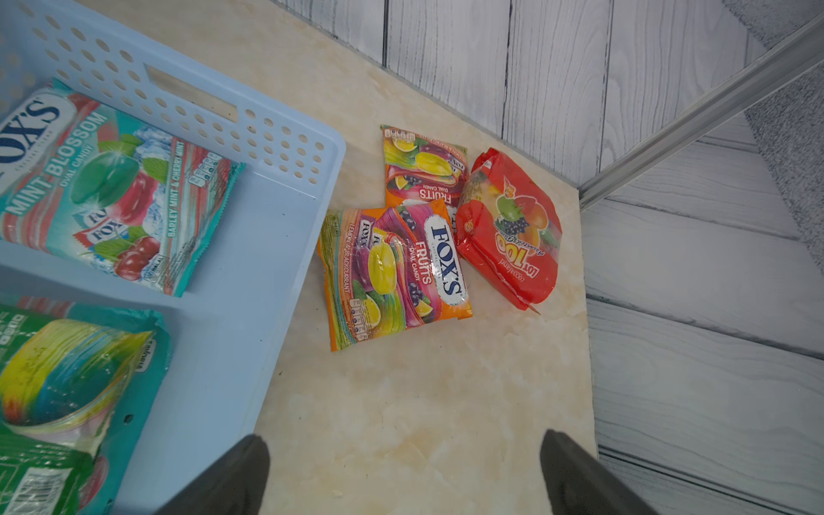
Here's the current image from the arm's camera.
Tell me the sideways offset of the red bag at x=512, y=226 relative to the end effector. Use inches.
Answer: Maybe 4.8 inches to the right.
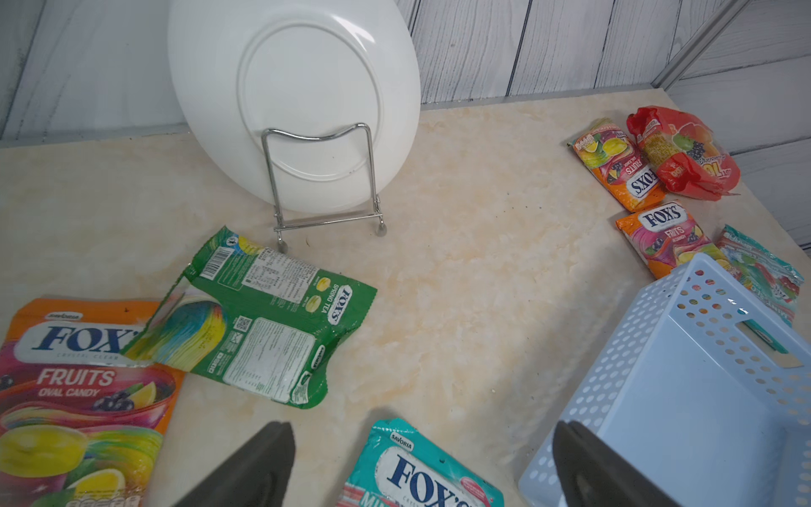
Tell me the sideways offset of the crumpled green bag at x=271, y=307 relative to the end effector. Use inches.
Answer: Maybe 5.4 inches to the left.
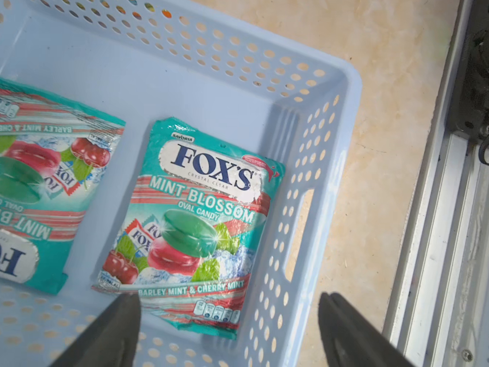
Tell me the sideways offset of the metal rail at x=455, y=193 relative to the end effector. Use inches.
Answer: Maybe 10.0 inches to the right.
